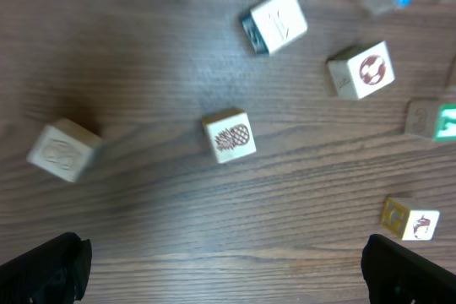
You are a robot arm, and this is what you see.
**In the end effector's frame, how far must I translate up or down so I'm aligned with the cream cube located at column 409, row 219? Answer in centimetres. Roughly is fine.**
Down: 9 cm

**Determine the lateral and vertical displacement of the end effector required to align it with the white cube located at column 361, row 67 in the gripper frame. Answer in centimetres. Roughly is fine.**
Right: 10 cm, up: 4 cm

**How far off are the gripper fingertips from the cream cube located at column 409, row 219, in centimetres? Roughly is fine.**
About 23 cm

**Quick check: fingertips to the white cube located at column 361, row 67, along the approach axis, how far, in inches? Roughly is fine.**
About 5 in

